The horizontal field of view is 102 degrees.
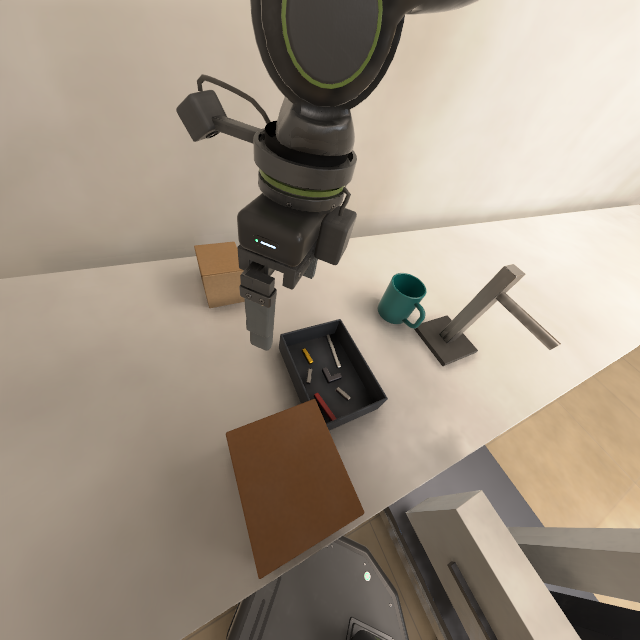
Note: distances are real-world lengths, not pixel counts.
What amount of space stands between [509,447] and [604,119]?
1.54 meters

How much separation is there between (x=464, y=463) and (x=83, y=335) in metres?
1.45

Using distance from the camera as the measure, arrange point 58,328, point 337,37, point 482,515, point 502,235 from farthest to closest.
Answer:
point 502,235
point 482,515
point 58,328
point 337,37

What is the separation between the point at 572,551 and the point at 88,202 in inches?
56.23

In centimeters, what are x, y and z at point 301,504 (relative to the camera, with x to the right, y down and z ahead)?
(-2.0, 20.0, 27.9)

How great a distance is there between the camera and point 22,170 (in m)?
0.44

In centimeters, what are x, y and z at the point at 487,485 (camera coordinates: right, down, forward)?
(74.6, 73.7, 114.6)

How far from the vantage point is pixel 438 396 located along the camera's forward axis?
1.684 ft

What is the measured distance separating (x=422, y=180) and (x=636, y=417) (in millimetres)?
2282

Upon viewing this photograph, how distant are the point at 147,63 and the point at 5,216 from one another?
0.39m

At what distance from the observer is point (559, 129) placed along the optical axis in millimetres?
919

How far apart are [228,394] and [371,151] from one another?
2.268 ft

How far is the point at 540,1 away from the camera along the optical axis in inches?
22.67

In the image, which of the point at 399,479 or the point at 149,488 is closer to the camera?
the point at 149,488

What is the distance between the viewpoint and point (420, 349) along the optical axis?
57.9cm

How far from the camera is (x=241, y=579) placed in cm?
30.9

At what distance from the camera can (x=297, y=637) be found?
0.70 meters

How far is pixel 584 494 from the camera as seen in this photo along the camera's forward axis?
1343 millimetres

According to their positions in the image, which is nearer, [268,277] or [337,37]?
[337,37]

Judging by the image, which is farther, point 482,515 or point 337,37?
point 482,515

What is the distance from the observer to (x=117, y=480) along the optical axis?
0.34 m

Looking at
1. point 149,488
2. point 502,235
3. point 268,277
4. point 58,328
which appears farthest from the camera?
point 502,235

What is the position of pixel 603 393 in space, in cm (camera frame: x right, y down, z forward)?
(198.5, 51.5, 180.1)
